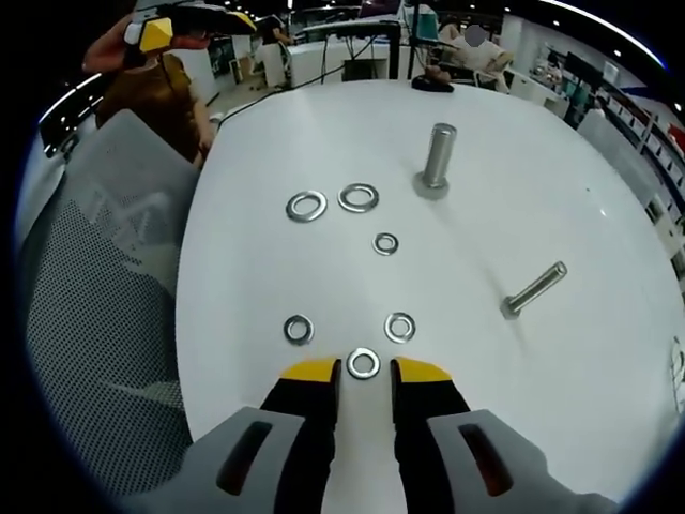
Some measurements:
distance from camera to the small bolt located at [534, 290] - 99 millimeters
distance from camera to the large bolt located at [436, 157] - 157 millimeters
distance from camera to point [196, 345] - 121 millimeters
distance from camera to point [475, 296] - 138 millimeters
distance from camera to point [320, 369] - 93 millimeters
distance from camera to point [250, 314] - 135 millimeters
